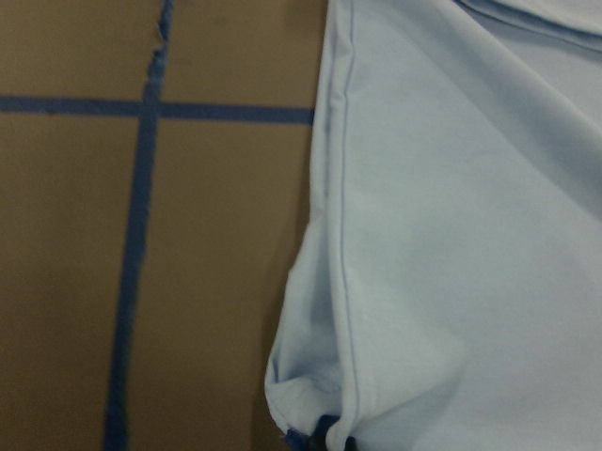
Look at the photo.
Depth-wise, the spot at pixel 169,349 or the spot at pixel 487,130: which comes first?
The spot at pixel 169,349 is the nearer one.
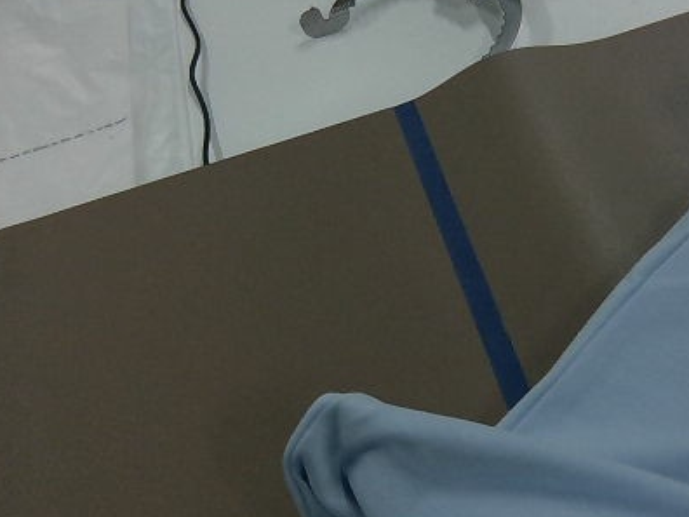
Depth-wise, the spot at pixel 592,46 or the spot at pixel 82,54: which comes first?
The spot at pixel 592,46 is the nearer one.
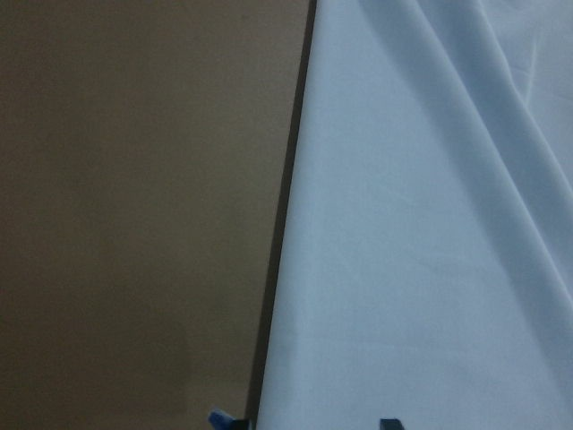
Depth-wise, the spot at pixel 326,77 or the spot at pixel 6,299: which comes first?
The spot at pixel 6,299 is the nearer one.
